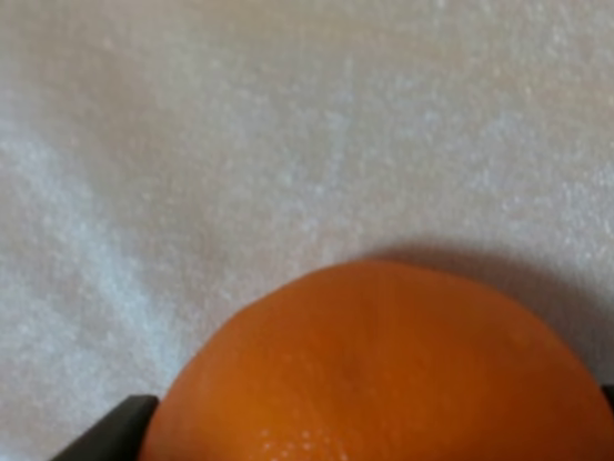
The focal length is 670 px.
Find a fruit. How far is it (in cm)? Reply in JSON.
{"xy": [378, 389], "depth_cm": 7.9}
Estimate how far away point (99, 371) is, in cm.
13.2
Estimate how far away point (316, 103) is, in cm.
10.2
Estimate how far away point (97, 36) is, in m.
0.10
